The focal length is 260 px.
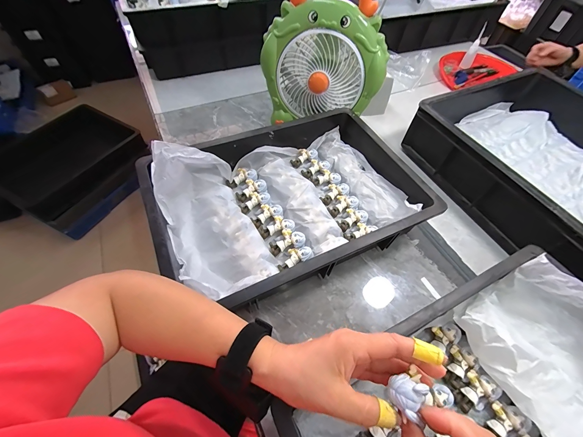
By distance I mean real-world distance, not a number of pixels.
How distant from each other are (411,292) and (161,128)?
2.278ft

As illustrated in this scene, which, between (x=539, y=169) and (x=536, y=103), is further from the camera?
(x=536, y=103)

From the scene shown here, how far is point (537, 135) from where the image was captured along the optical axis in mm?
619

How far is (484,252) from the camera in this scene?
1.602 ft

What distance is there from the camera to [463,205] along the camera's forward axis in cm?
54.0

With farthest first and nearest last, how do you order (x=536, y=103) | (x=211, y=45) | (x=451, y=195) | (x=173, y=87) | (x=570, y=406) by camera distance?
1. (x=173, y=87)
2. (x=211, y=45)
3. (x=536, y=103)
4. (x=451, y=195)
5. (x=570, y=406)

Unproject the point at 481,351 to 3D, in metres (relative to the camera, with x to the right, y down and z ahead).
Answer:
(0.256, 0.180, 0.351)

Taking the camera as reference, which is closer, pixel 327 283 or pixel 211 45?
pixel 327 283

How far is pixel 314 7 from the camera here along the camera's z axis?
450 millimetres

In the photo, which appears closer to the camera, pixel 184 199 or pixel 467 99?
pixel 184 199

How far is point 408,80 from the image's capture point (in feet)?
2.658

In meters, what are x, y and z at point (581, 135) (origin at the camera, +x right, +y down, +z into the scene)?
(0.676, -0.195, 0.607)

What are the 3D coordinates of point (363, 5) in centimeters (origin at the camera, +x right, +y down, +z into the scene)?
(12.2, -36.1, 44.1)

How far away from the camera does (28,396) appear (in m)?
0.183

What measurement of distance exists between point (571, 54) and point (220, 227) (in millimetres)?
1264

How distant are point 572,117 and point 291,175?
680 mm

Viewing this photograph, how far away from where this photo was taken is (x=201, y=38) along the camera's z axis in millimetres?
762

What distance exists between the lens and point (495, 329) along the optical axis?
331 mm

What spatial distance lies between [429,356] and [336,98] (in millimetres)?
507

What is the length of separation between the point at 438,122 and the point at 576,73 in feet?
6.044

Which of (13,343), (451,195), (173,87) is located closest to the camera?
(13,343)

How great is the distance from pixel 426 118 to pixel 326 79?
22.0 centimetres

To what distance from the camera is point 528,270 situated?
1.201 feet
